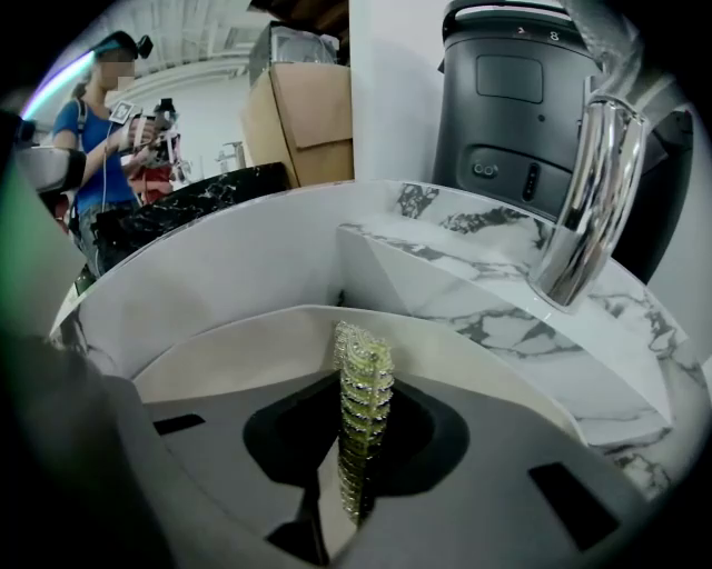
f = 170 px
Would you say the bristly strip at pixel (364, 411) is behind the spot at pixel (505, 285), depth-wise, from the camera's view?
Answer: no
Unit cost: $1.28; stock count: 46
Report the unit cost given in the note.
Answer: $1.28 per unit
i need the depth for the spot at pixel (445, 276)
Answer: 11.1 cm
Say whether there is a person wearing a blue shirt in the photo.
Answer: Yes, a person in a blue shirt is at the upper left.
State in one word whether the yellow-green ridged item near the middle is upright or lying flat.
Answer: Upright
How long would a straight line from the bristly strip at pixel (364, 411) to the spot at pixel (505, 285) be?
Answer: 12.0 cm
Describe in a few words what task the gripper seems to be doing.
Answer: Handling a ridged, translucent item
